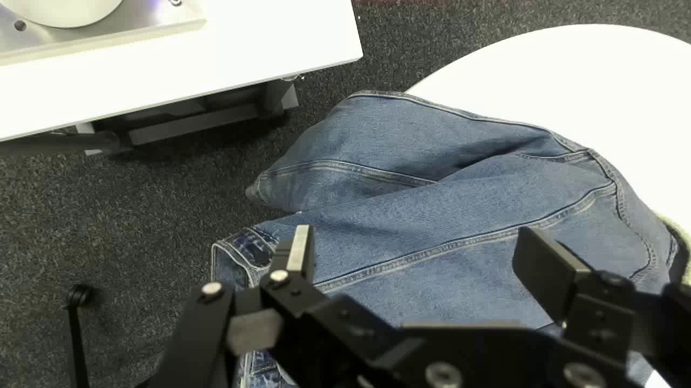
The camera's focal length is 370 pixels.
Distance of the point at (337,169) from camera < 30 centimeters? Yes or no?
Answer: no
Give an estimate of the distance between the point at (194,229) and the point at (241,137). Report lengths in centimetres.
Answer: about 33.7 centimeters
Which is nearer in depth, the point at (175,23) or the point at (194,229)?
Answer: the point at (175,23)
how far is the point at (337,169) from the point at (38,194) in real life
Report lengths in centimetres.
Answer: about 105.3 centimeters
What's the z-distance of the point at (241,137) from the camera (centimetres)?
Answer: about 118.9 centimeters
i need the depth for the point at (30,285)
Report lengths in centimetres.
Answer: about 110.7 centimeters
